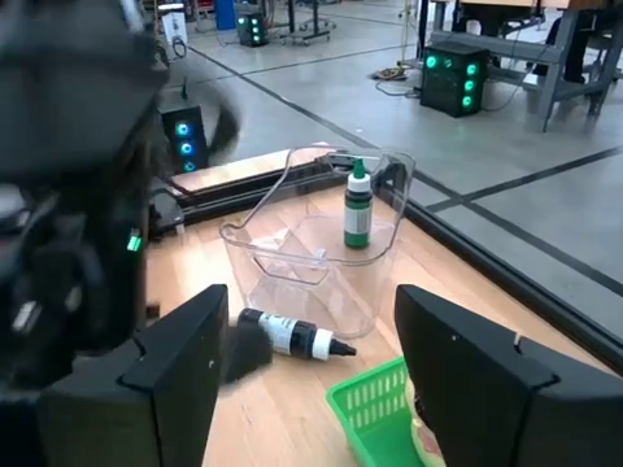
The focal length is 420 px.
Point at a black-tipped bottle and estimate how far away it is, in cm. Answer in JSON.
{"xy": [292, 336], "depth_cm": 40.2}
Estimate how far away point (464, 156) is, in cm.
271.9
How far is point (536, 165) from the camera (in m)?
2.546
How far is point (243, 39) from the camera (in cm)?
612.3
